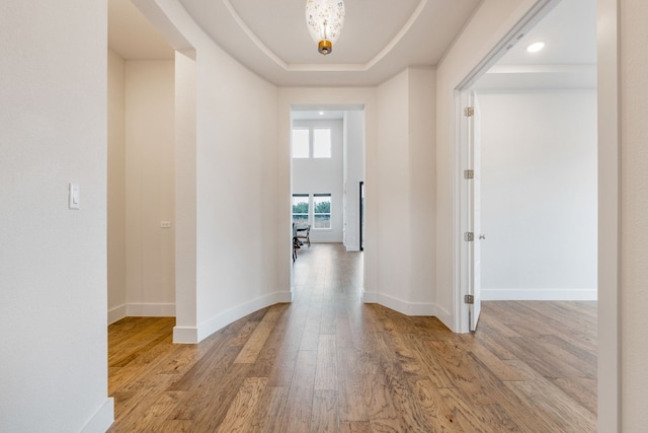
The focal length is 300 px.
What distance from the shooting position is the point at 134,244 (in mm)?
3283

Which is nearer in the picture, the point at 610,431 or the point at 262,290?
the point at 610,431

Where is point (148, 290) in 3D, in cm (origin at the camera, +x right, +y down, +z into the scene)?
(-196, 82, 329)

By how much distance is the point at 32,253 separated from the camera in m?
1.11

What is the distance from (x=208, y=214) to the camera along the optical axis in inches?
108

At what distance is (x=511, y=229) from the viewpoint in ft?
12.6

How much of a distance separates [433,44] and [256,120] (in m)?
2.04

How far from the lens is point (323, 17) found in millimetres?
1851

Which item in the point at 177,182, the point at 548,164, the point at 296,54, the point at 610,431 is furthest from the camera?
the point at 548,164

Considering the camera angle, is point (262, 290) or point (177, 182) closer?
point (177, 182)

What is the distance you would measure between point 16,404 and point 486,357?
2.70m

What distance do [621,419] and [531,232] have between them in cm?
320

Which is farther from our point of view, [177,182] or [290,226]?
[290,226]

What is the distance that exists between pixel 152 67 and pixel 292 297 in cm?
312

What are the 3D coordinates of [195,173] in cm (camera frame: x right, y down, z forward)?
(-113, -37, 260)

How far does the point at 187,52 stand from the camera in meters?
2.59

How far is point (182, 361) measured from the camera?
226cm

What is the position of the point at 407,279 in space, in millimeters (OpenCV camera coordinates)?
(948, 712, 3352)

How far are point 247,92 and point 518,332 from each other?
3.74m

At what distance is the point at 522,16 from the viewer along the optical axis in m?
1.75

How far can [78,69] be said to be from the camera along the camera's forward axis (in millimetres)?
1348

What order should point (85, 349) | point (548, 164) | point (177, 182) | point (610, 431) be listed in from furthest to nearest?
point (548, 164)
point (177, 182)
point (85, 349)
point (610, 431)

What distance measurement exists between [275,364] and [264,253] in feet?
5.25
